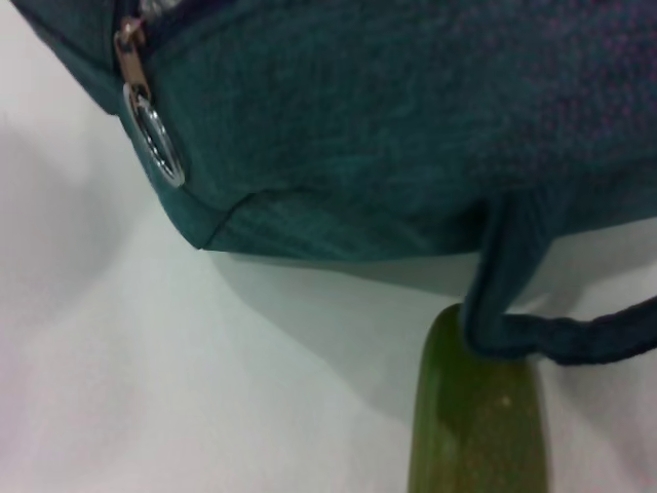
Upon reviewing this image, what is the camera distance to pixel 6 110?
0.214 meters

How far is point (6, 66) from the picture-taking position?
0.729ft

